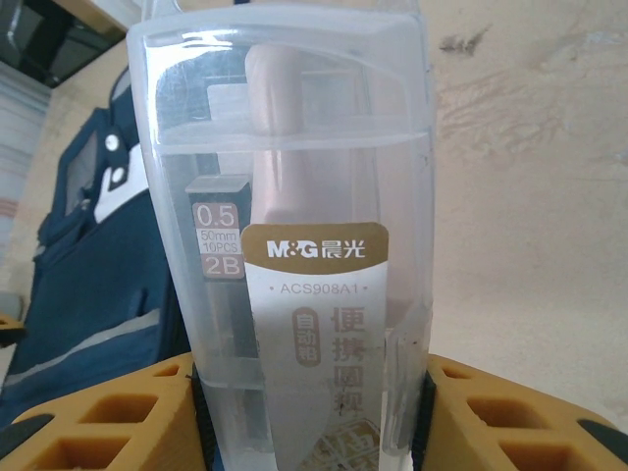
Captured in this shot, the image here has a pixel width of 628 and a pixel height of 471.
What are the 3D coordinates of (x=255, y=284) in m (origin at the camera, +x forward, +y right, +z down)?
(0.065, -0.010, 0.008)

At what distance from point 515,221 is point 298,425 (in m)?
0.195

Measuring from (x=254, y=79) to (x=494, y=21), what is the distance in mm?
273

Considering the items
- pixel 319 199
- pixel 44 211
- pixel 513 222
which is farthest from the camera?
pixel 44 211

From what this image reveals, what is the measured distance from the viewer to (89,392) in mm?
71

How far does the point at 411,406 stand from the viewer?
78 mm

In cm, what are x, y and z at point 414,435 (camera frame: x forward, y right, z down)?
(8.5, 2.2, 4.5)

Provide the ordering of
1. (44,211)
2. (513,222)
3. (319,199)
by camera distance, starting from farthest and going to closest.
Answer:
(44,211), (513,222), (319,199)

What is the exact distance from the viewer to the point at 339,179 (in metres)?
0.062

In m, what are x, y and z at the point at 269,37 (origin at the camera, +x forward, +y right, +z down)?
(0.061, -0.007, -0.032)

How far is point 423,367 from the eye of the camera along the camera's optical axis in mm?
79

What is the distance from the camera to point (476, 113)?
25.4cm

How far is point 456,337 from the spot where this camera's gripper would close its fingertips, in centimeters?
15.4

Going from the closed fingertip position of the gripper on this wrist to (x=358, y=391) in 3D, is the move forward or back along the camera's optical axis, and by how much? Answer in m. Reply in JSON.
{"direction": "back", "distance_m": 0.023}

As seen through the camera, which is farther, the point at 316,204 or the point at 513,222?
the point at 513,222

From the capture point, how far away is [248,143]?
0.063 m

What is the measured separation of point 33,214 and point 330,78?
2.434 feet

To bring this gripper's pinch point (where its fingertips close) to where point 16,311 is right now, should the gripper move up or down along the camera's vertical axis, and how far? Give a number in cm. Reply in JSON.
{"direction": "down", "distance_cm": 7.7}

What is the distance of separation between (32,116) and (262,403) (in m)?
0.895

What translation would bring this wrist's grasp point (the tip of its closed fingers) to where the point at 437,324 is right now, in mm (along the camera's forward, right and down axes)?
(137, 72, 19)

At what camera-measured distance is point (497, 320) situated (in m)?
0.213

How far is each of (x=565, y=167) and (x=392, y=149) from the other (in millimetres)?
199

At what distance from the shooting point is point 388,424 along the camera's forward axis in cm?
7.5

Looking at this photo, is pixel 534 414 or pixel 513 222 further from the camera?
pixel 513 222

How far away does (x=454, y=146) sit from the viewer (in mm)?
256

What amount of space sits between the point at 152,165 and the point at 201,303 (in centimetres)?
2.6

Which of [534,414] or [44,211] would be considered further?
[44,211]
